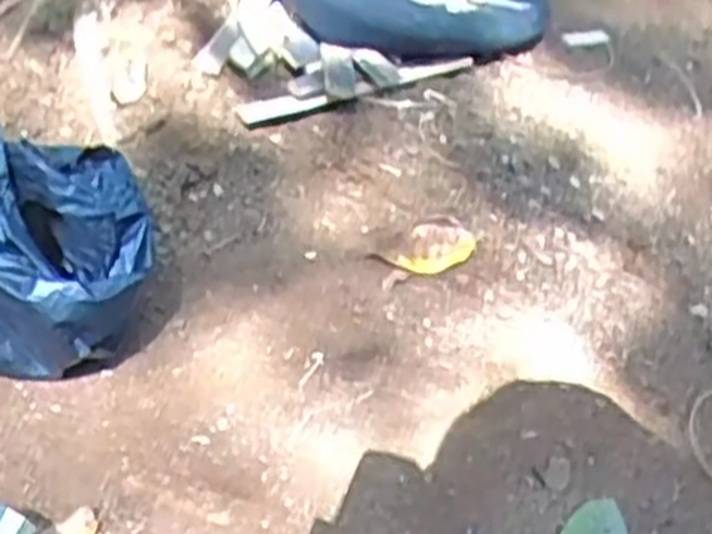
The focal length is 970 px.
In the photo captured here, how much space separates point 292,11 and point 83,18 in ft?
0.707

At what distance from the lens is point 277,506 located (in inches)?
26.47

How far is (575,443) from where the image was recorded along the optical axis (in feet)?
2.487

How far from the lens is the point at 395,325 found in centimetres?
79.7

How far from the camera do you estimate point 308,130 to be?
95.1cm

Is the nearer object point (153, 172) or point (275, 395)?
point (275, 395)

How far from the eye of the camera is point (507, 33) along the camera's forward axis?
105.6cm

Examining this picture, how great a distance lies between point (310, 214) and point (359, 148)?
0.102 m

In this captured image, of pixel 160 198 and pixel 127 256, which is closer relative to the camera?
pixel 127 256

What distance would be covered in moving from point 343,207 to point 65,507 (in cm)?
38.1

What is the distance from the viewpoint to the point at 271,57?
0.996 metres

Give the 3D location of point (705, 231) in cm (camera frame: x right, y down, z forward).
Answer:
(35.3, -3.6, 100.2)

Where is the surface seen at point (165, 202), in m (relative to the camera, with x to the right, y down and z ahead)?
(-0.171, -0.058, 0.863)

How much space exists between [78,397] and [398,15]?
0.507 m

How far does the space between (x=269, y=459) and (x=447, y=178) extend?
0.345 m

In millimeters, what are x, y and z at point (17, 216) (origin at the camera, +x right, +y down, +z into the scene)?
(-242, -36, 682)

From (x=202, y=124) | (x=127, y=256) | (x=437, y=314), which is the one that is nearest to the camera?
(x=127, y=256)

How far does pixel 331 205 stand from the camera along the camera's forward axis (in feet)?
2.952

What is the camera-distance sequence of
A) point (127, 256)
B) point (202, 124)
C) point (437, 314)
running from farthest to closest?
1. point (202, 124)
2. point (437, 314)
3. point (127, 256)

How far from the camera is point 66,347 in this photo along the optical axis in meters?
0.682

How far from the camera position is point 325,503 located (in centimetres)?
68.7

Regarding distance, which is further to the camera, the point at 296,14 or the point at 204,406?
the point at 296,14

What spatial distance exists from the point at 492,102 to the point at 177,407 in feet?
1.659
